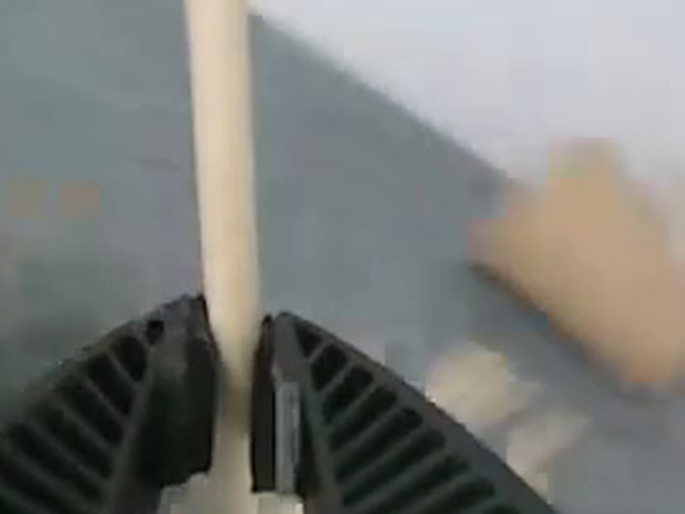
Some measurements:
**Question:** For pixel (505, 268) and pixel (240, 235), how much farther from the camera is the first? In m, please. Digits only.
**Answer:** 0.353

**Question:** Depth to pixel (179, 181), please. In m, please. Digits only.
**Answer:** 0.477

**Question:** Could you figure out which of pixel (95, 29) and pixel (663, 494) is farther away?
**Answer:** pixel (95, 29)

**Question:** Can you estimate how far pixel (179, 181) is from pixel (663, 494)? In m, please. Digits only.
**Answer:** 0.221

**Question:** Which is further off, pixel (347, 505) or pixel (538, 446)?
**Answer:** pixel (538, 446)

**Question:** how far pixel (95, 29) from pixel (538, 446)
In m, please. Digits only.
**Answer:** 0.262

